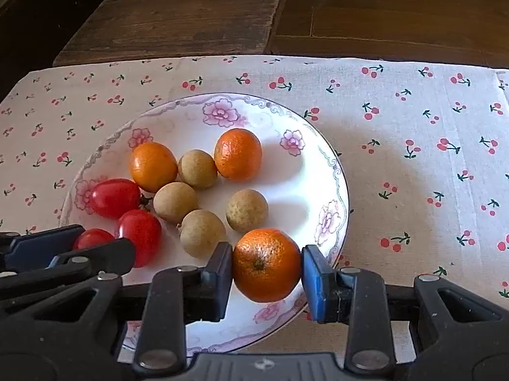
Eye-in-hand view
Query: Is the left half of the image free of the small round orange citrus fruit @ (153, 165)?
Result: no
Query: Which way, left or right, is the correct direction to pan the camera to centre the tomato @ (113, 198)?
Result: left
